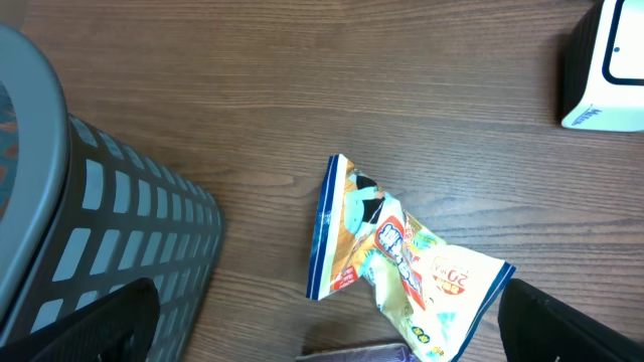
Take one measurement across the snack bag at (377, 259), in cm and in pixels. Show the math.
Physical size ≈ 18.1 cm
Opposite edges: (316, 220), (477, 324)
Size in the image = √((477 - 316)² + (324 - 220)²) = 192 px
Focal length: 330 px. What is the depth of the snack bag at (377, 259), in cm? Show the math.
Depth = focal length · physical size / size in the image = 330 · 18.1 / 192 = 31.1 cm
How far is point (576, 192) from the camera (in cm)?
34.9
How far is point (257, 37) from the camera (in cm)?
44.4
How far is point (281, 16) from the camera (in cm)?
44.5
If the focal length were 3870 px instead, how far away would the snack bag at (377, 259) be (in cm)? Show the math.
Depth = focal length · physical size / size in the image = 3870 · 18.1 / 192 = 364.8 cm
